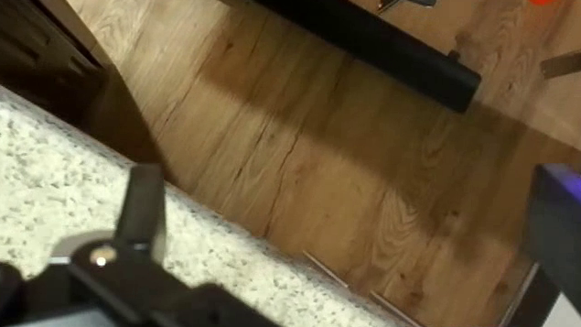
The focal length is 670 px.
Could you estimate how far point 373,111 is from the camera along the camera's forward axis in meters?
1.317

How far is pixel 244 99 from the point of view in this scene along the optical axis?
4.167 ft

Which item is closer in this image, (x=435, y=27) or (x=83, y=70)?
(x=83, y=70)

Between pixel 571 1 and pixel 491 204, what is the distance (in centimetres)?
43.8

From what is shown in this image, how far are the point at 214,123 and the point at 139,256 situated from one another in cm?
115.5

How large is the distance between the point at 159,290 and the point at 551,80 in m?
1.395

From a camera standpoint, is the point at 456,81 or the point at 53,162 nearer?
the point at 53,162

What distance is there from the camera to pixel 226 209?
49.99 inches

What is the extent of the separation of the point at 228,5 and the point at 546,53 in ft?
2.099

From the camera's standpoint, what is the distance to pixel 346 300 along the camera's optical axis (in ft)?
1.307

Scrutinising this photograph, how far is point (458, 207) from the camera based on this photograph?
1356mm

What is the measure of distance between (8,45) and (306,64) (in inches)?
29.28

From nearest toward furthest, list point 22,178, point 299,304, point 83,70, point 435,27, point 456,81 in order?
point 22,178 → point 299,304 → point 83,70 → point 456,81 → point 435,27

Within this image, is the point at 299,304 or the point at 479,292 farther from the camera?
the point at 479,292

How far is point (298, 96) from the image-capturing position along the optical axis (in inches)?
50.75

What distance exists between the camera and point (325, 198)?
1306mm

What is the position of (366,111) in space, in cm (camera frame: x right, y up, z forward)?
(14.4, 10.2, 131.4)

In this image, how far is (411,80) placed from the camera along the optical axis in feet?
4.103

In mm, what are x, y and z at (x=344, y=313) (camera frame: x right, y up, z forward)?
(30, -86, 398)

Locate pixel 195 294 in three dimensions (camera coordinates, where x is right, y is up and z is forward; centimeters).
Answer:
(-1.4, -1.9, 9.7)

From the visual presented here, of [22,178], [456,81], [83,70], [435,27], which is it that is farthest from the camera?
[435,27]

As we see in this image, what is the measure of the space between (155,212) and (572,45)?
1403mm

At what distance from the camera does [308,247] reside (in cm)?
130.3
